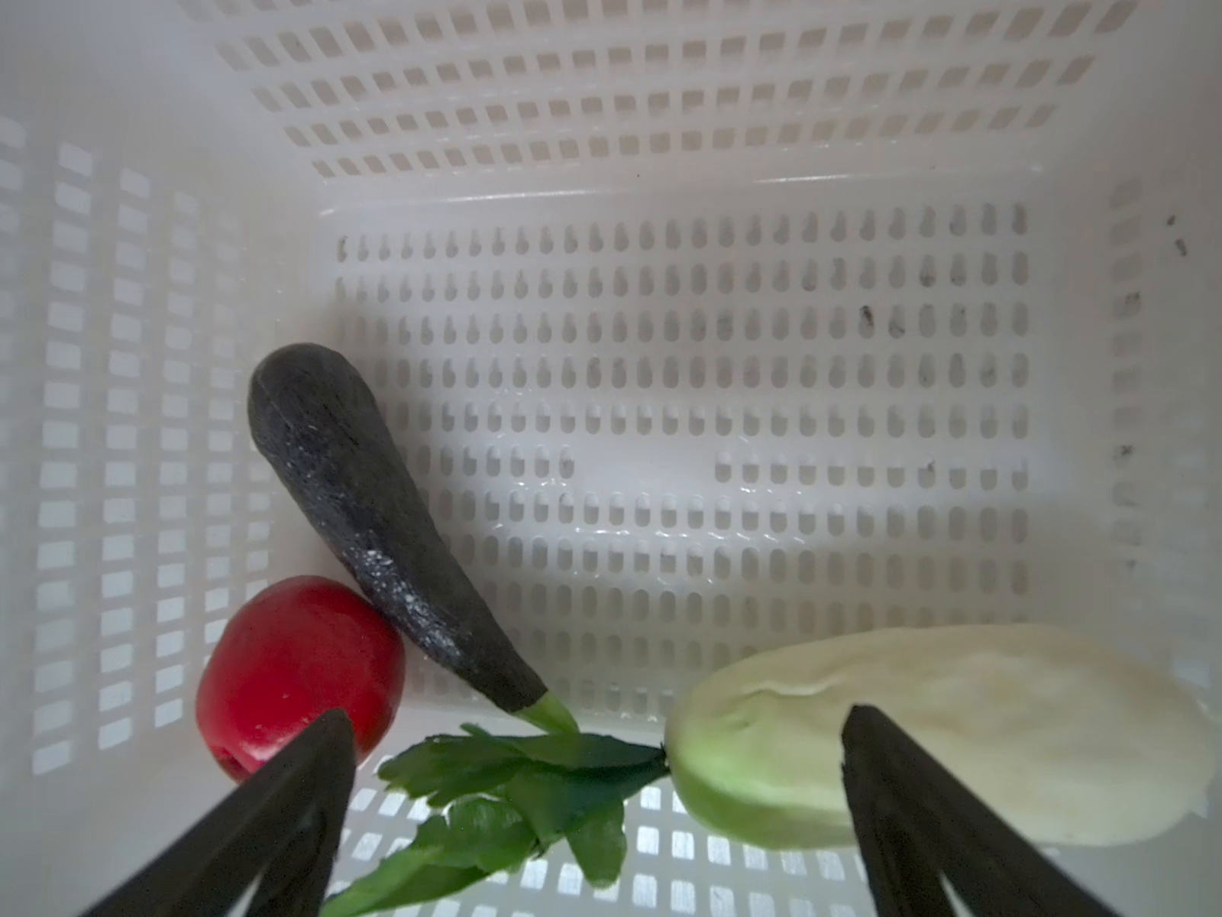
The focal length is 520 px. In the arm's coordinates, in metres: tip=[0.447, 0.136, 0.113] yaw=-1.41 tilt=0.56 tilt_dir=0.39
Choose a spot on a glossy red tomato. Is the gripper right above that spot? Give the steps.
Glossy red tomato: pixel (307, 654)
Where the gripper would land: (630, 613)
Offset right in the image ≈ -0.095 m
Offset up in the image ≈ -0.003 m
Image right, in the arm's axes = (cos(yaw), sin(yaw)) = (cos(-1.41), sin(-1.41)) = (0.160, -0.987)
Image up, in the arm's axes = (-sin(yaw), cos(yaw)) = (0.987, 0.160)
Move = offset right × image right + offset up × image up = -0.095 × (0.160, -0.987) + (-0.003) × (0.987, 0.160) = (-0.018, 0.093) m
Goal = tip + move = (0.447, 0.136) + (-0.018, 0.093) = (0.429, 0.229) m
Distance to move = √((-0.018)² + 0.093²) = 0.095 m
Lined up (within 0.02 m)? 0.095 ≥ 0.02, so no
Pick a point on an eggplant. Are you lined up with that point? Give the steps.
Eggplant: pixel (322, 437)
Where the gripper would land: (630, 613)
Offset right in the image ≈ -0.099 m
Offset up in the image ≈ 0.060 m
Image right, in the arm's axes = (cos(yaw), sin(yaw)) = (cos(-1.41), sin(-1.41)) = (0.160, -0.987)
Image up, in the arm's axes = (-sin(yaw), cos(yaw)) = (0.987, 0.160)
Move = offset right × image right + offset up × image up = -0.099 × (0.160, -0.987) + 0.060 × (0.987, 0.160) = (0.043, 0.107) m
Goal = tip + move = (0.447, 0.136) + (0.043, 0.107) = (0.490, 0.243) m
Distance to move = √(0.043² + 0.107²) = 0.115 m
Lined up (within 0.02 m)? 0.115 ≥ 0.02, so no
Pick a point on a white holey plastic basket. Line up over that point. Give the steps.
White holey plastic basket: pixel (816, 310)
Where the gripper would land: (630, 613)
Offset right in the image ≈ 0.066 m
Offset up in the image ≈ 0.101 m
Image right, in the arm's axes = (cos(yaw), sin(yaw)) = (cos(-1.41), sin(-1.41)) = (0.160, -0.987)
Image up, in the arm's axes = (-sin(yaw), cos(yaw)) = (0.987, 0.160)
Move = offset right × image right + offset up × image up = 0.066 × (0.160, -0.987) + 0.101 × (0.987, 0.160) = (0.110, -0.049) m
Goal = tip + move = (0.447, 0.136) + (0.110, -0.049) = (0.557, 0.087) m
Distance to move = √(0.110² + (-0.049)²) = 0.120 m
Lined up already (within 0.02 m)? 0.120 ≥ 0.02, so no
